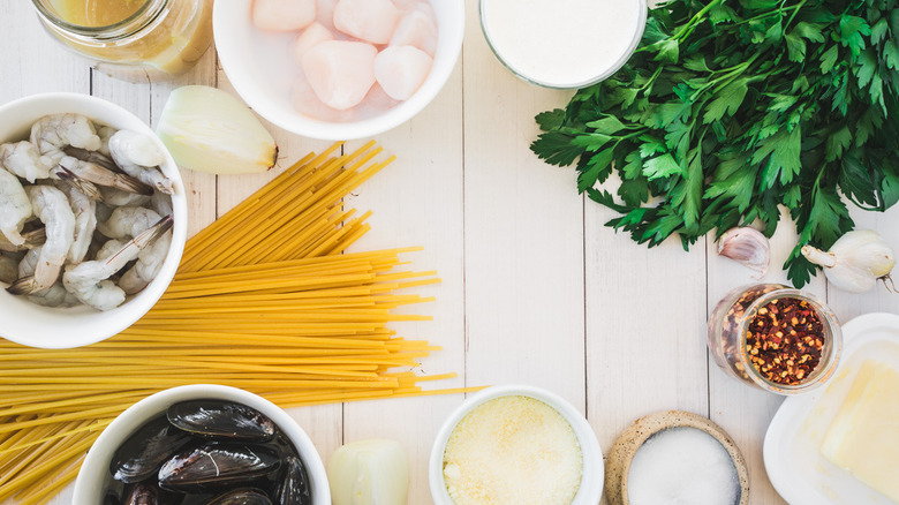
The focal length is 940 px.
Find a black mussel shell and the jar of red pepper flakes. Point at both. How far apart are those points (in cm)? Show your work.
Black mussel shell: pixel (217, 467), depth ≈ 41.5 cm
Jar of red pepper flakes: pixel (775, 338), depth ≈ 48.4 cm
Offset in the image plane ≈ 27.6 cm
Depth offset = 48.4 − 41.5 = 6.9 cm
Distance = √(offset in the image plane² + depth offset²) = √(27.6² + 6.9²) = 28.4 cm
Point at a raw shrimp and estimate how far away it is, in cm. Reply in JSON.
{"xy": [102, 271], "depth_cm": 42.4}
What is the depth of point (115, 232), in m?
0.440
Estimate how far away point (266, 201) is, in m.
0.487
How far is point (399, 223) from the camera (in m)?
0.501
